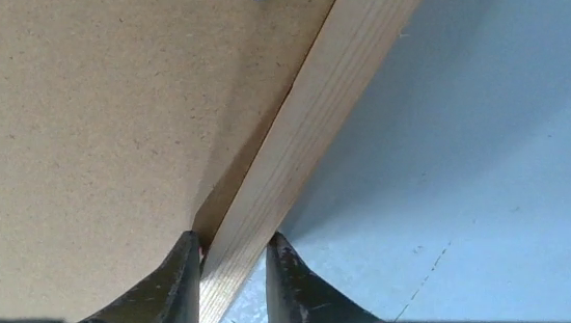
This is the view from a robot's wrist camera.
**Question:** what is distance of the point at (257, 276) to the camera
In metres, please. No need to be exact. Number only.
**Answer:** 0.16

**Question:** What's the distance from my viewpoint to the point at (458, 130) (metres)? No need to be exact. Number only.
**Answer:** 0.11

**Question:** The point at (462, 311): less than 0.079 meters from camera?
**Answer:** no

